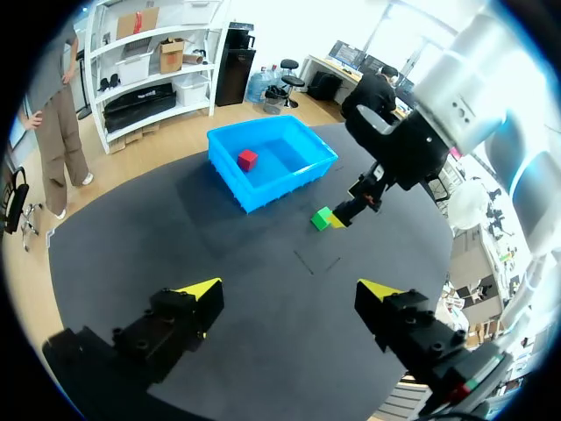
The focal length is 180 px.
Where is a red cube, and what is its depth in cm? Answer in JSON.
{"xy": [246, 158], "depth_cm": 34.1}
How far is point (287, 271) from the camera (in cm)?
28.9
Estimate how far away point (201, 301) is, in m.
0.078
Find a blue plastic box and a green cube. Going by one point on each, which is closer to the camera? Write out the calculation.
Blue plastic box: pixel (294, 157), depth ≈ 43.5 cm
Green cube: pixel (320, 219), depth ≈ 33.7 cm
Comparison: 33.7 < 43.5
Closer: green cube
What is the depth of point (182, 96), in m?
1.178
